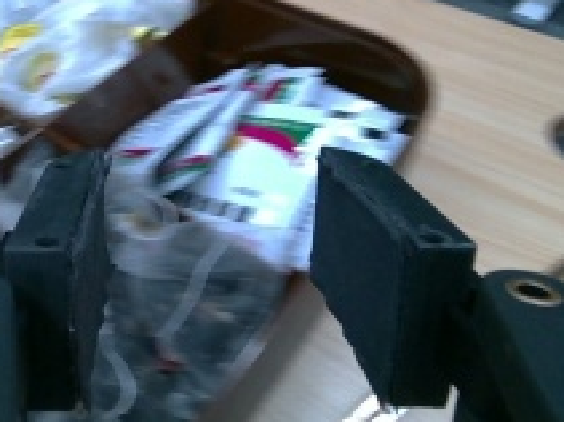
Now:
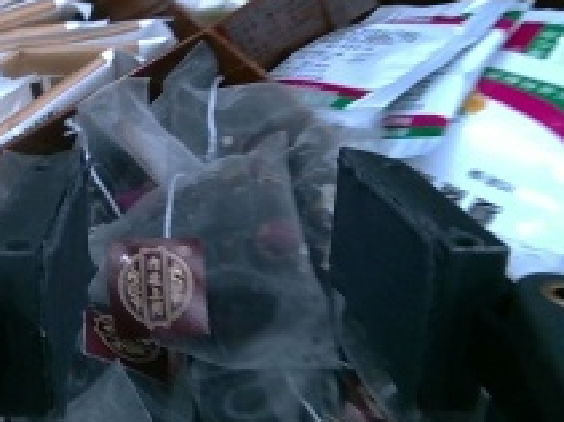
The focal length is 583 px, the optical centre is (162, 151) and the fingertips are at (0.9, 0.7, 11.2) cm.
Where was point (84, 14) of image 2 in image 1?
out of view
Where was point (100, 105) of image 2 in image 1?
out of view
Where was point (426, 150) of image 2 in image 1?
[194, 181]
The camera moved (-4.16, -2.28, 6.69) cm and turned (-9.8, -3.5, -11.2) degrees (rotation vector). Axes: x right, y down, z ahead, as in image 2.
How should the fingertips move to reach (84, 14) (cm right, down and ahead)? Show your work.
In image 1: out of view, so can't triangulate
Depth ~ 19.1 cm
Right of the camera = (x - centre x) * depth / focal length = (84 - 162) * 19.1 / 583 = -2.6 cm
Down from the camera = (y - centre y) * depth / focal length = (14 - 151) * 19.1 / 583 = -4.5 cm
Offset = (right, down, depth) - fingertips = (-2.6, -4.5, 19.1) - (0.9, 0.7, 11.2) = (-3.5, -5.2, 7.9) cm
Is that point where the fingertips would close? no
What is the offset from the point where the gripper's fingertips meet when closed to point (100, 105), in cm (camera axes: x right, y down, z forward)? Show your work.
In image 1: out of view, so can't triangulate
Depth ~ 14.6 cm
Right of the camera = (x - centre x) * depth / focal length = (100 - 162) * 14.6 / 583 = -1.6 cm
Down from the camera = (y - centre y) * depth / focal length = (105 - 151) * 14.6 / 583 = -1.2 cm
Offset = (right, down, depth) - fingertips = (-1.6, -1.2, 14.6) - (0.9, 0.7, 11.2) = (-2.5, -1.9, 3.4) cm
Is that point where the fingertips would close? no
